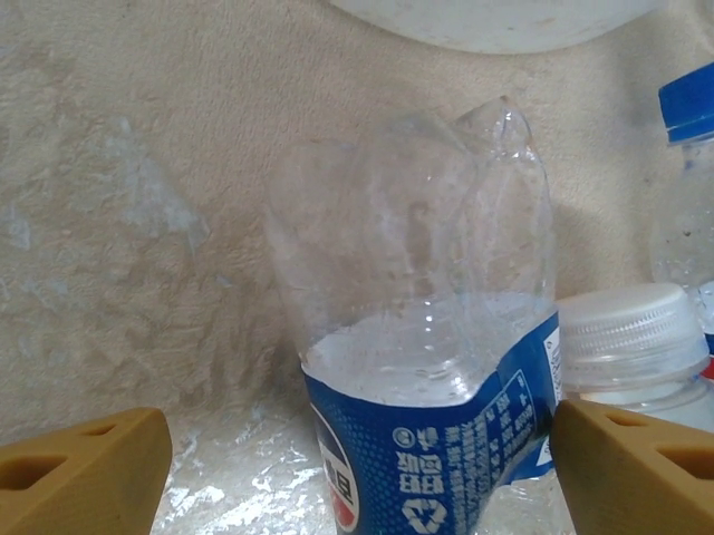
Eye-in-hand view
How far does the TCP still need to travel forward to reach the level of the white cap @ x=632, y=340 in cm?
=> 1.9
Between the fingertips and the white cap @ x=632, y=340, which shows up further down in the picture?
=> the fingertips
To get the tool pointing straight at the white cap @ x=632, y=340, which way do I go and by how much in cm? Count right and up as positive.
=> [6.8, 0.8]
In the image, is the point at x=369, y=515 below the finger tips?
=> yes
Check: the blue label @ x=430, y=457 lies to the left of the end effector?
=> no
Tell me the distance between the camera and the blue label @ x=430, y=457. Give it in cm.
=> 7.4
